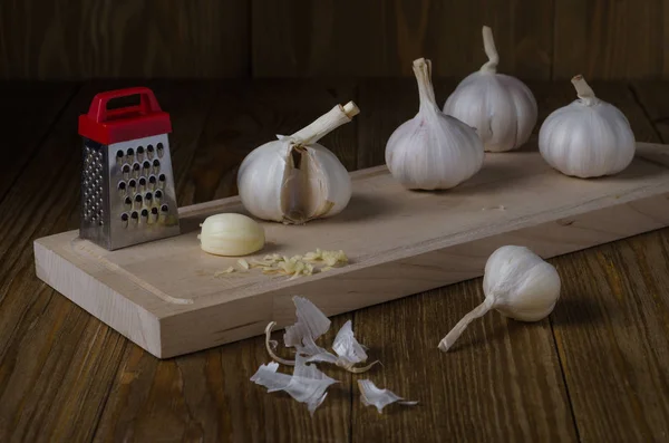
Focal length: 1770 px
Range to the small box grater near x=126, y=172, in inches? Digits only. 32.5
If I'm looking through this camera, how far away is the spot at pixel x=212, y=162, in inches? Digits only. 41.6
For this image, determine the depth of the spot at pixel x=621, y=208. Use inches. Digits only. 35.1
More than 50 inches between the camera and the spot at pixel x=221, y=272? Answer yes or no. no
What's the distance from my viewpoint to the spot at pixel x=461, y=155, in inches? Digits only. 35.2
